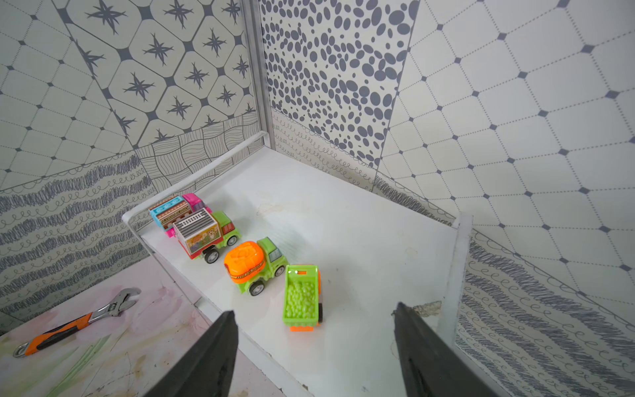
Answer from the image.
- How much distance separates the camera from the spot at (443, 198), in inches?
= 14
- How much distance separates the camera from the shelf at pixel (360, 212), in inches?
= 10
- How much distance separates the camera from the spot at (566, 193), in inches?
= 10
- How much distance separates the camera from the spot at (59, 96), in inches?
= 15
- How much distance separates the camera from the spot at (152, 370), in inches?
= 17
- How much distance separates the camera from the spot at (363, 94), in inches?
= 16
